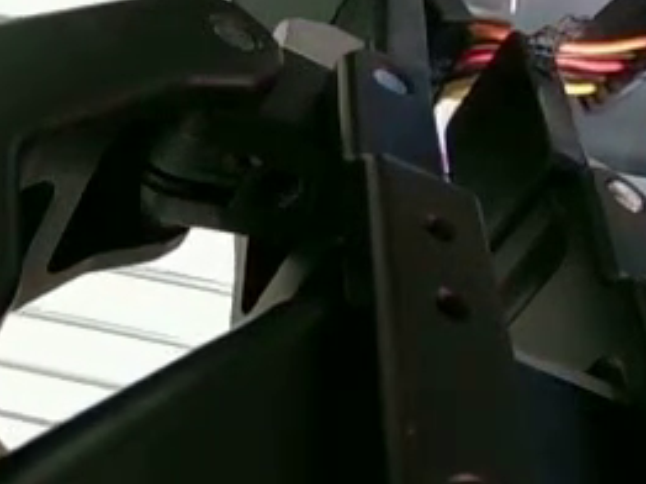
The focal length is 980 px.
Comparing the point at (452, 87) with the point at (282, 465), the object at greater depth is the point at (452, 87).
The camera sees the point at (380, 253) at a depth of 3 in.
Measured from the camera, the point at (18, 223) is 3 in away.
